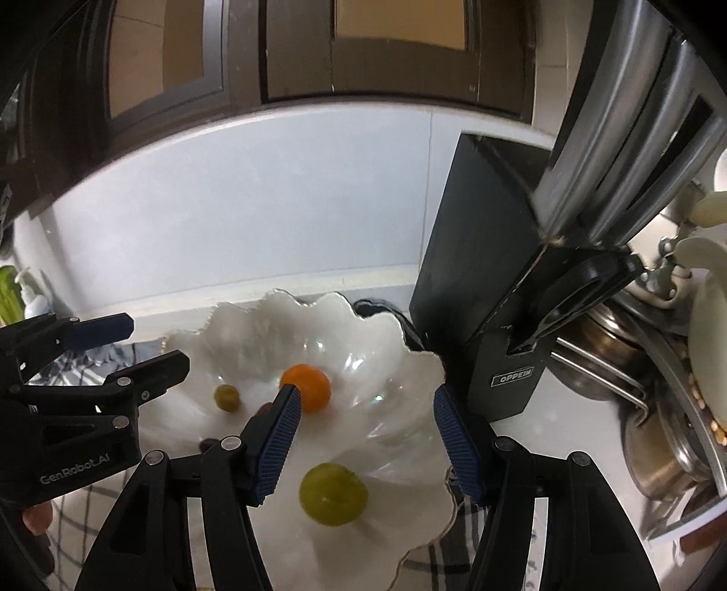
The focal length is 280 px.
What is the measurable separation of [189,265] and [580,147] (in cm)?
37.2

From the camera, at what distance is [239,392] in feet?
0.841

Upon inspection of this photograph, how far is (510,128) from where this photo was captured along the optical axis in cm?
23.9

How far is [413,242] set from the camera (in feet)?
1.067

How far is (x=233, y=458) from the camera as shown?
6.6 centimetres

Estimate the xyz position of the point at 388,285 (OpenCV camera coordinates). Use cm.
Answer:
(2.6, -3.4, 33.9)

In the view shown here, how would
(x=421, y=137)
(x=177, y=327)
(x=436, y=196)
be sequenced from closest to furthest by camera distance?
(x=421, y=137)
(x=436, y=196)
(x=177, y=327)

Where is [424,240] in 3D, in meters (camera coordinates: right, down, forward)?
(0.069, -0.087, 0.326)

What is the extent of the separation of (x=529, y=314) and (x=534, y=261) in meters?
0.050

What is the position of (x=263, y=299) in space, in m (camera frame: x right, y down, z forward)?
(-0.109, -0.014, 0.280)

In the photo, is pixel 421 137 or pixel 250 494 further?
pixel 421 137

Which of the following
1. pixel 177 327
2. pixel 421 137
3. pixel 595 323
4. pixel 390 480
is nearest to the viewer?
pixel 390 480

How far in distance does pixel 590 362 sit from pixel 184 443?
39.8cm

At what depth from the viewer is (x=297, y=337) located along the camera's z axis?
0.282 m

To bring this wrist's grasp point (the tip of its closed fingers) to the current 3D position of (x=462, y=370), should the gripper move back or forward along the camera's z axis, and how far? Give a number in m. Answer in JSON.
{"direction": "forward", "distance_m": 0.075}

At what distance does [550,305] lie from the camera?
11.7 centimetres

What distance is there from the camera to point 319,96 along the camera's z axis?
247 mm

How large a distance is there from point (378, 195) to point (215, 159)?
17.7cm

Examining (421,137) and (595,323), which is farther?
(421,137)

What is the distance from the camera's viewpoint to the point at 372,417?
0.774ft

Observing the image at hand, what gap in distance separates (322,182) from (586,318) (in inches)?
11.86

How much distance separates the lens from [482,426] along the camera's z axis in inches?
3.30

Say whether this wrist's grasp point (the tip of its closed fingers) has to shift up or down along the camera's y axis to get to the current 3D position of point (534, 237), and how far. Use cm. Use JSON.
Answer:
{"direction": "up", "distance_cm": 7.0}

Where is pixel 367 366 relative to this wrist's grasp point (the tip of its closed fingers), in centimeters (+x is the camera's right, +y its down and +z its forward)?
(-0.1, 1.3, 12.7)

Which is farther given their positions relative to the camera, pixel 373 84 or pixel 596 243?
pixel 373 84

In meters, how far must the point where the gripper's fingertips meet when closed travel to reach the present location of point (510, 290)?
0.087

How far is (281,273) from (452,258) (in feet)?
0.686
